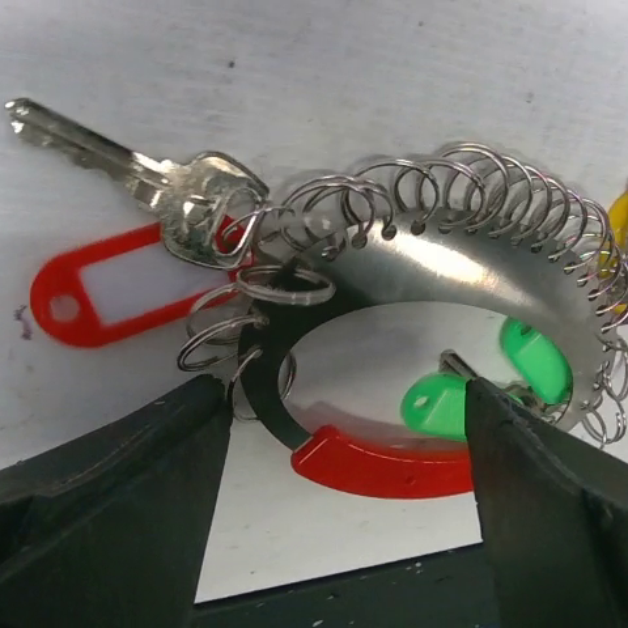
Operator: Which way must the green key heads move to be centred horizontally in the photo, right or left? Return JSON.
Robot: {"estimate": "left"}
Operator: Is the glossy red plastic segment at a distance of more than 33 mm from the gripper's fingertips, in a straight line? Return JSON.
Robot: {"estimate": true}
